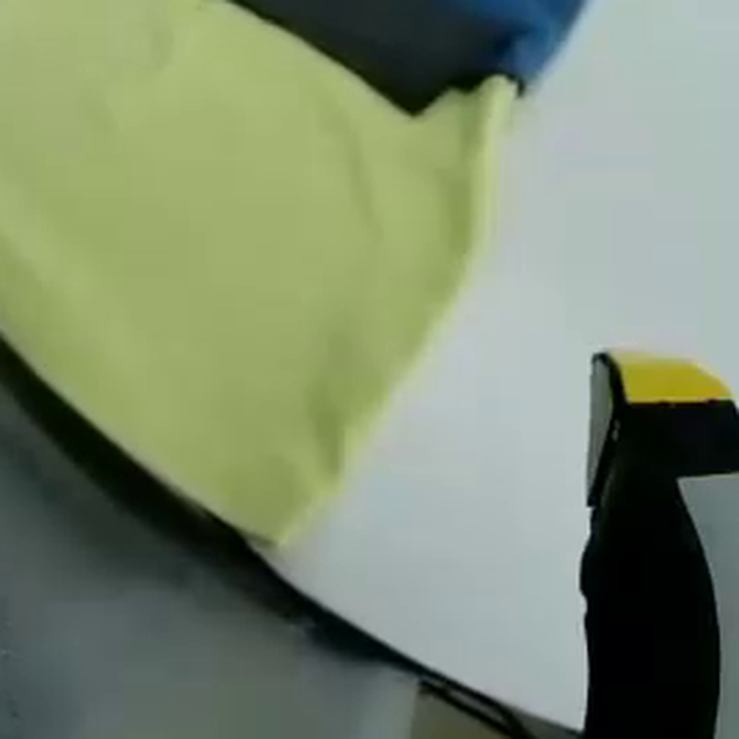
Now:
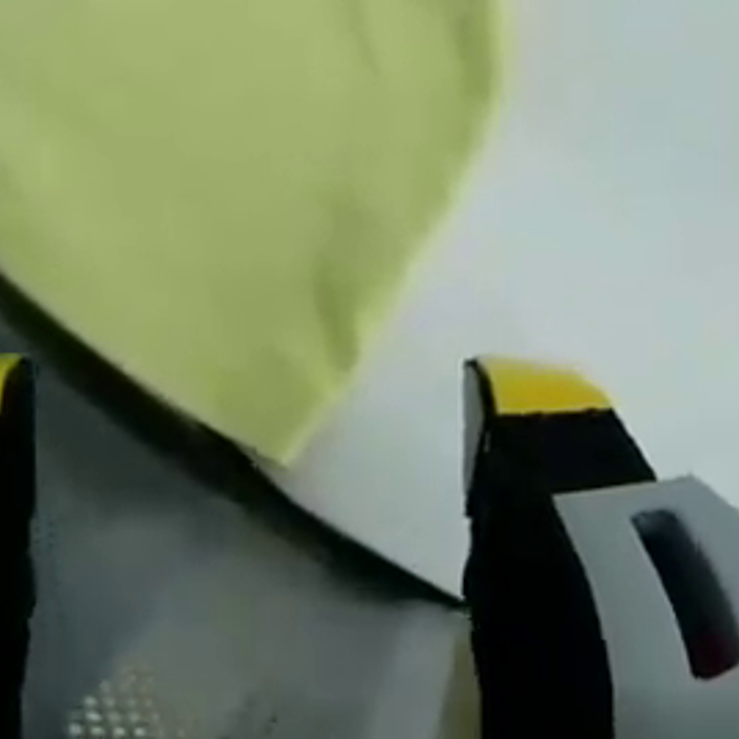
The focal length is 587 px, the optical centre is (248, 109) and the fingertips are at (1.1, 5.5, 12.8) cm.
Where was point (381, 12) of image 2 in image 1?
[379, 173]
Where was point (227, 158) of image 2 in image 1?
[240, 292]
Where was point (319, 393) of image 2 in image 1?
[311, 494]
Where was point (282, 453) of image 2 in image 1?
[278, 540]
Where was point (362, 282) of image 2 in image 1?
[351, 404]
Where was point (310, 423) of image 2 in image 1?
[302, 517]
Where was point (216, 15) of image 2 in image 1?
[235, 164]
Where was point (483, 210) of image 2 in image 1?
[457, 349]
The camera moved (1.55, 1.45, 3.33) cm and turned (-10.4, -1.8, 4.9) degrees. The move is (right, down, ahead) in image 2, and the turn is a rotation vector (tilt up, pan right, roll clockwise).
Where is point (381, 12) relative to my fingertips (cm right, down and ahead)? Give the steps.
Match in image 1: (379, 173)
Lens distortion: too large to triangulate
Depth by eye ≈ 22.3 cm
Right of the camera ≈ 5.2 cm
Down from the camera ≈ -3.8 cm
Offset = (right, down, depth) - fingertips = (5.2, -3.8, 22.3) - (1.1, 5.5, 12.8) = (4.1, -9.3, 9.5) cm
Is that point where the fingertips would close? no
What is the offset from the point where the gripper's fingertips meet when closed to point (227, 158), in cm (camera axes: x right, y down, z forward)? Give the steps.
Match in image 1: (240, 292)
Lens distortion: small
Corrected for the turn = (240, 292) rotated by (10.4, 1.8, -4.9) degrees = (269, 180)
Shift in x = 269 - 227 = 42 px
Pixels from centre = 269 - 248 = 21 px
Depth = (focal length × move right - pixels from centre × move ahead) / shift = (587 × 1.55 - 21 × 3.33) / 42 = (909.85 - 69.93) / 42 = 839.92 / 42 = 20.0 cm
Right of the camera = (x - centre x) × depth / focal length = (227 - 248) × 20.0 / 587 = -0.7 cm
Down from the camera = (y - centre y) × depth / focal length = (158 - 109) × 20.0 / 587 = 1.7 cm
Offset = (right, down, depth) - fingertips = (-0.7, 1.7, 20.0) - (1.1, 5.5, 12.8) = (-1.8, -3.8, 7.2) cm
Is that point where the fingertips would close? no
